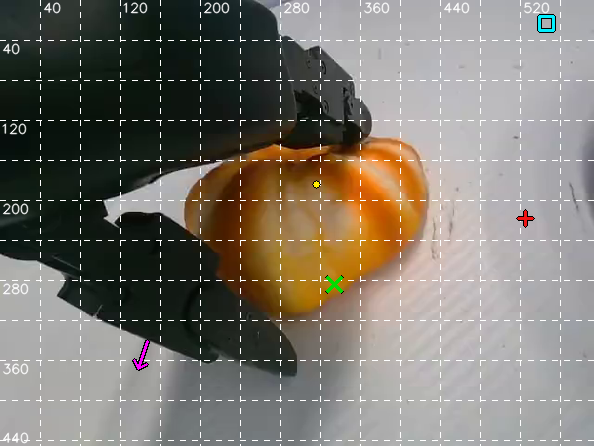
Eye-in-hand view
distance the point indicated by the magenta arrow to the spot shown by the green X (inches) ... 4
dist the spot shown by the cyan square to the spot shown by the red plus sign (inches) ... 6
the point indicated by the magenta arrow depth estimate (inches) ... 7
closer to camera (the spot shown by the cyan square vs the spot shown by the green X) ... spot shown by the green X
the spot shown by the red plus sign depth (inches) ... 6
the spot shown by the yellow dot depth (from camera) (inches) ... 5
